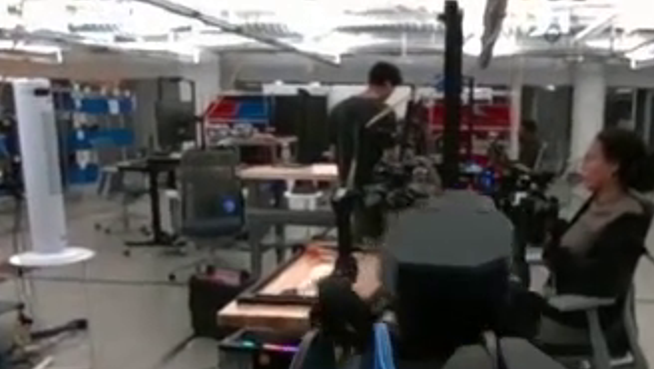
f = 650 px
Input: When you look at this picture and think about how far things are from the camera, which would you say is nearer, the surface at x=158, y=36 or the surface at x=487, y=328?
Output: The surface at x=487, y=328.
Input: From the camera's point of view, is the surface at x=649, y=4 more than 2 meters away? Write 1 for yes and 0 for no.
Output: 1
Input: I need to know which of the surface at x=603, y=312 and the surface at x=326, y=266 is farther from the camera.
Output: The surface at x=326, y=266.
